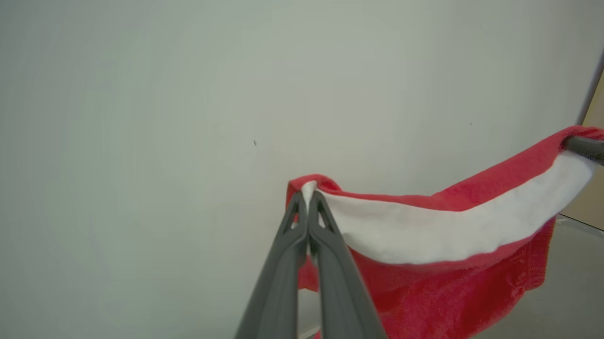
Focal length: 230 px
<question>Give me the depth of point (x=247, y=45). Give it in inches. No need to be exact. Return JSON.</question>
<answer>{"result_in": 13}</answer>
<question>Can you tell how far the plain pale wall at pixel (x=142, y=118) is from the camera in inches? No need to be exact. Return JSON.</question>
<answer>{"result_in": 13}</answer>
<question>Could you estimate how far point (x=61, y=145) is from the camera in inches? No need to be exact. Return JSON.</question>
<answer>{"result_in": 12}</answer>
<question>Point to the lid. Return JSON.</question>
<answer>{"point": null}</answer>
